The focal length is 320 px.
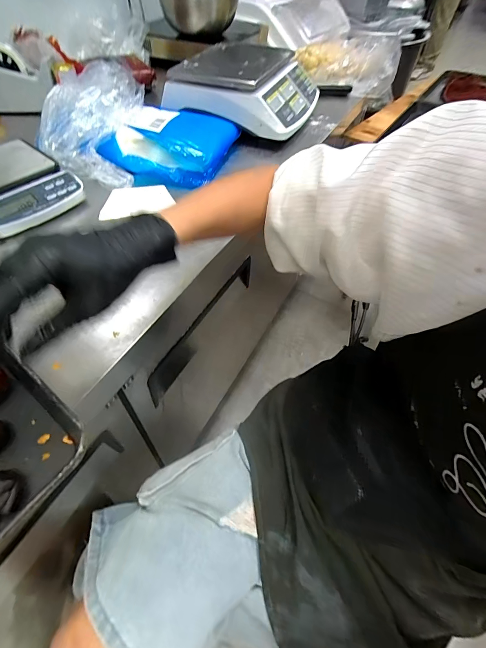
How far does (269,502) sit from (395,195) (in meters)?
0.382

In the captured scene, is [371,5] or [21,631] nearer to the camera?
[21,631]

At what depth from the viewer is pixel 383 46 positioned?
0.738 metres

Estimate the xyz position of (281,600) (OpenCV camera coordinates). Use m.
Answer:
(0.040, 0.307, 0.402)

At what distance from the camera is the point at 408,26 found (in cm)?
137.1

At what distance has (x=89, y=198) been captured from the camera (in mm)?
526

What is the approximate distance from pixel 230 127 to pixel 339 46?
48.1 centimetres

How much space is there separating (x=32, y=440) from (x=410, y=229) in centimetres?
37.0

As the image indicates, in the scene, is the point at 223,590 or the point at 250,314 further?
the point at 250,314

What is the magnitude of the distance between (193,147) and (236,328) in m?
0.721

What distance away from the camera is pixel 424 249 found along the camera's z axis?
0.777 feet

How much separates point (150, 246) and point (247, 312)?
0.927 meters

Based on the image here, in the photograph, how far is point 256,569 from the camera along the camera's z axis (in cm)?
42.0

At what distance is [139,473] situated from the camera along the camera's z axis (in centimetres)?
99.5

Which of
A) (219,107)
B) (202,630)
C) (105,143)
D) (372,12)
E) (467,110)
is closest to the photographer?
(467,110)

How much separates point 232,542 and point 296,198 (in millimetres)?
402

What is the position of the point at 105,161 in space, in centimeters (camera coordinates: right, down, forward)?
(-23.7, -28.1, 51.0)

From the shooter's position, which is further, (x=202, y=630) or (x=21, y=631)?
(x=21, y=631)

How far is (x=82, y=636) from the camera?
35.9 centimetres

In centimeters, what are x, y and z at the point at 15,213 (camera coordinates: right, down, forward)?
(-34.0, -16.7, 44.2)

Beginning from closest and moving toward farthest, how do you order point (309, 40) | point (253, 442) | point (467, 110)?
point (467, 110), point (253, 442), point (309, 40)

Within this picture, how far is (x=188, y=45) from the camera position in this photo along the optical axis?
82.6 centimetres

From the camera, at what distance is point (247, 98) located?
1.870 feet
